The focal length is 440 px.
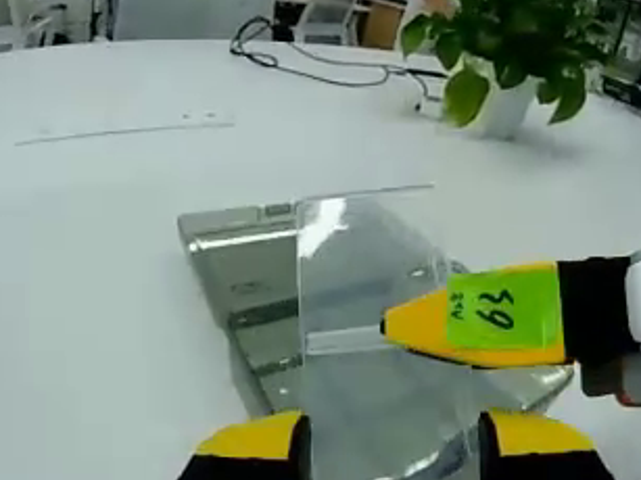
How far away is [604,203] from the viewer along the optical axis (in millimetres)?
539

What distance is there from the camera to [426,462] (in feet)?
0.548

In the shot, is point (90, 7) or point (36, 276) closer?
point (36, 276)

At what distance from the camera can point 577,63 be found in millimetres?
538

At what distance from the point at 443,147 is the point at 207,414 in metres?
0.507

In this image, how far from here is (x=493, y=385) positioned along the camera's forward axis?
202 mm

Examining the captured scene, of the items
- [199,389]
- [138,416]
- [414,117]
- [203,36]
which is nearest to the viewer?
[138,416]

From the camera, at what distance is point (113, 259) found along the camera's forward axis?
0.304 m

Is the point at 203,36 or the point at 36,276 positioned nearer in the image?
the point at 36,276

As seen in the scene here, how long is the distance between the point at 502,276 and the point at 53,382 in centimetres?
23.7

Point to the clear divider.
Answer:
[364,261]

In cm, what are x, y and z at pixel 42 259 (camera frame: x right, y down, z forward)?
(-21.3, 1.7, 28.7)

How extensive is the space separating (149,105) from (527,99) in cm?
60.2

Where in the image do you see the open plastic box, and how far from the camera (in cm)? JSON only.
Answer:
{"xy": [230, 247], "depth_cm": 29.4}

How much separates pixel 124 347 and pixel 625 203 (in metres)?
0.673

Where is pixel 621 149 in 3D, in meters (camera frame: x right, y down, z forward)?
(0.710, -0.216, 0.856)

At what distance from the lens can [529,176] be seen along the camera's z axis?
0.571 metres

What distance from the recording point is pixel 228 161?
0.459 m

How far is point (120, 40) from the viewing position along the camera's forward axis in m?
0.981
